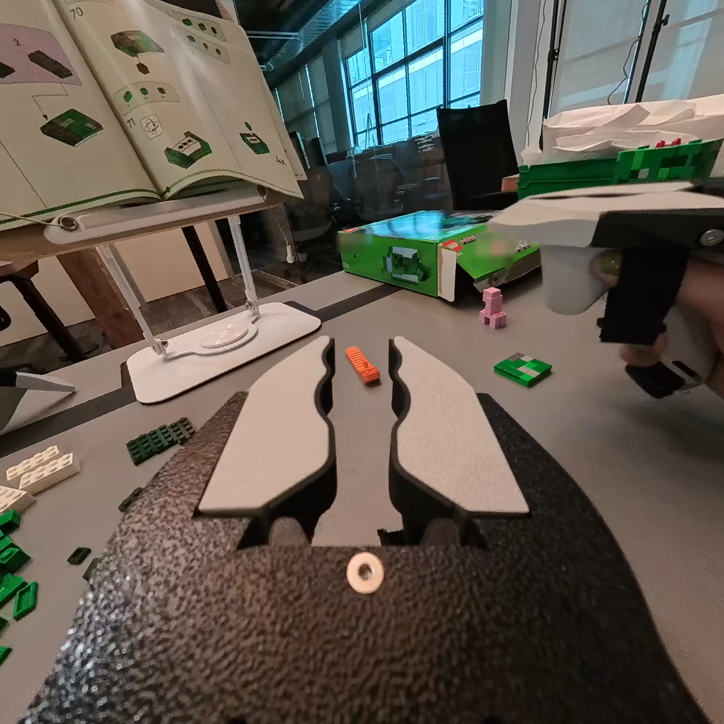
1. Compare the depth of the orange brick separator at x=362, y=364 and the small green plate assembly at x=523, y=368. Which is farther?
orange brick separator
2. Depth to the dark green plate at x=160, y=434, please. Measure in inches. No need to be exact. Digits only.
10
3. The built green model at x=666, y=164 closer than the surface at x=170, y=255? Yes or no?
yes
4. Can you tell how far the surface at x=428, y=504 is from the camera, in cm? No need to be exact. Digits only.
7
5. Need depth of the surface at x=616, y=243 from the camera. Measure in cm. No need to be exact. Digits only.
13
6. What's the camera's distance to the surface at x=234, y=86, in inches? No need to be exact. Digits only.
14
